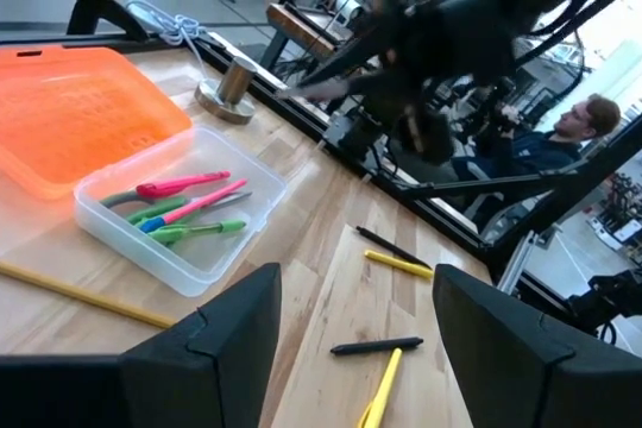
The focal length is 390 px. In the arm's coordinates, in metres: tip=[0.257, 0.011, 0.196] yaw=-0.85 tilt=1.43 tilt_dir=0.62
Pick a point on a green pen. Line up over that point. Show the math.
Green pen: pixel (171, 232)
Spot straight below the gripper: below the picture
Gap right in the picture ≈ -0.066 m
Gap up in the picture ≈ 0.203 m
Picture right, in the arm's axes = (cos(yaw), sin(yaw)) = (cos(-0.85), sin(-0.85)) = (0.660, -0.751)
Picture up, in the arm's axes = (-sin(yaw), cos(yaw)) = (0.751, 0.660)
Move = gap right × picture right + gap up × picture up = -0.066 × (0.660, -0.751) + 0.203 × (0.751, 0.660) = (0.109, 0.184) m
New position = tip + move = (0.257, 0.011) + (0.109, 0.184) = (0.366, 0.195) m
Length of the move = √(0.109² + 0.184²) = 0.214 m
Already lined up (within 0.02 m)? 0.214 ≥ 0.02, so no
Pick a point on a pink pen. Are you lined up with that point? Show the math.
Pink pen: pixel (161, 189)
Spot straight below the gripper: below the picture
Gap right in the picture ≈ -0.095 m
Gap up in the picture ≈ 0.245 m
Picture right, in the arm's axes = (cos(yaw), sin(yaw)) = (cos(-0.85), sin(-0.85)) = (0.660, -0.751)
Picture up, in the arm's axes = (-sin(yaw), cos(yaw)) = (0.751, 0.660)
Move = gap right × picture right + gap up × picture up = -0.095 × (0.660, -0.751) + 0.245 × (0.751, 0.660) = (0.121, 0.233) m
New position = tip + move = (0.257, 0.011) + (0.121, 0.233) = (0.378, 0.244) m
Length of the move = √(0.121² + 0.233²) = 0.263 m
Lined up (within 0.02 m)? 0.263 ≥ 0.02, so no
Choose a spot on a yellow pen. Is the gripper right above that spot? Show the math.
Yellow pen: pixel (375, 409)
Spot straight below the gripper: below the picture
Gap right in the picture ≈ 0.159 m
Gap up in the picture ≈ 0.124 m
Picture right, in the arm's axes = (cos(yaw), sin(yaw)) = (cos(-0.85), sin(-0.85)) = (0.660, -0.751)
Picture up, in the arm's axes = (-sin(yaw), cos(yaw)) = (0.751, 0.660)
Move = gap right × picture right + gap up × picture up = 0.159 × (0.660, -0.751) + 0.124 × (0.751, 0.660) = (0.198, -0.038) m
New position = tip + move = (0.257, 0.011) + (0.198, -0.038) = (0.455, -0.027) m
Length of the move = √(0.198² + (-0.038)²) = 0.202 m
Lined up (within 0.02 m)? 0.202 ≥ 0.02, so no
